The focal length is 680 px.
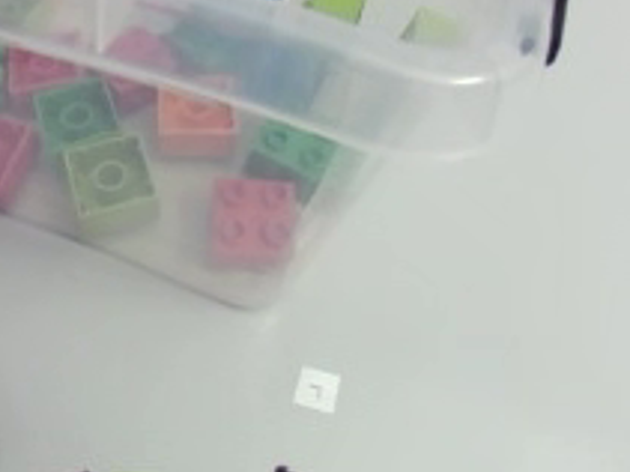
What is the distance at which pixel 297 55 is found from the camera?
0.330 feet

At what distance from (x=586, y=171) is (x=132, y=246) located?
0.757ft

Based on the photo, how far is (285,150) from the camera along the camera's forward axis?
0.148 meters

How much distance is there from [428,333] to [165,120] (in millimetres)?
163

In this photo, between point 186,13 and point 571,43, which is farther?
point 571,43

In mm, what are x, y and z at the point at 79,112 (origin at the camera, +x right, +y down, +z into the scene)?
(-56, -31, 157)

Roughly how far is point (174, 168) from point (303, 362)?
0.116m

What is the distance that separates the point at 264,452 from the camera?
24.2 cm

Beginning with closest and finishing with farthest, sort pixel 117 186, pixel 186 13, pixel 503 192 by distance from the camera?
pixel 186 13 → pixel 117 186 → pixel 503 192

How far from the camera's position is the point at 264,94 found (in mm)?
107

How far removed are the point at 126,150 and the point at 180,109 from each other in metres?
0.032

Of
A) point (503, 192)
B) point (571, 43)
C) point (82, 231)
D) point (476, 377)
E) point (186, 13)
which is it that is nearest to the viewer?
point (186, 13)

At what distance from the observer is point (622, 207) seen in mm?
329

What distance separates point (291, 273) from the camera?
217 millimetres

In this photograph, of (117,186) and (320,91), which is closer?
(320,91)

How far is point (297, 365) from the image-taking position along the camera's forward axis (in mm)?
260

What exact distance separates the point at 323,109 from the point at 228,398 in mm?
167

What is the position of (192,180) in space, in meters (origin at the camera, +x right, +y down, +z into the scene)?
(-0.031, -0.014, 0.174)

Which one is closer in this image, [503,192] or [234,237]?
[234,237]

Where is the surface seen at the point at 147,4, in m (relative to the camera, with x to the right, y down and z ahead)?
(-0.025, -0.036, 0.099)

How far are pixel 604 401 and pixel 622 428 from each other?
1.5cm

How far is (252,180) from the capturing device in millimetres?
165

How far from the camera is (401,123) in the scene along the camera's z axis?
0.344 feet
